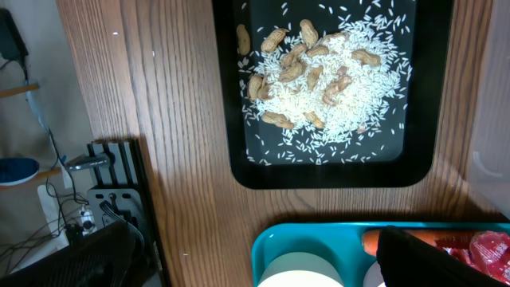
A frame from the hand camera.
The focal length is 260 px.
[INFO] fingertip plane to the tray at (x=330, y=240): 159 mm
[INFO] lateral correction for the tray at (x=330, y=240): Right
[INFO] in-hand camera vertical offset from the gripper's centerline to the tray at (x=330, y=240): 170 mm down
